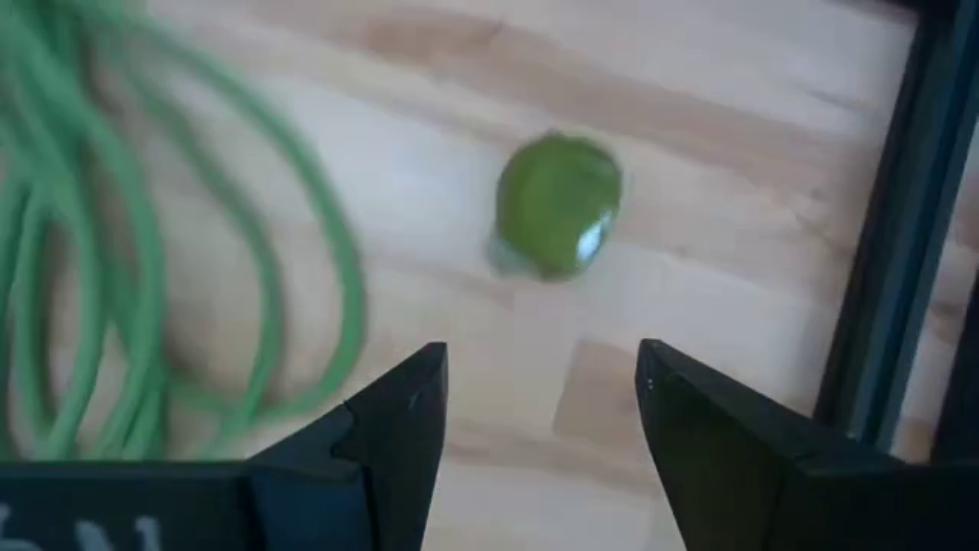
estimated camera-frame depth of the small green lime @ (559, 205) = 18 centimetres
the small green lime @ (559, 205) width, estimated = 5 centimetres
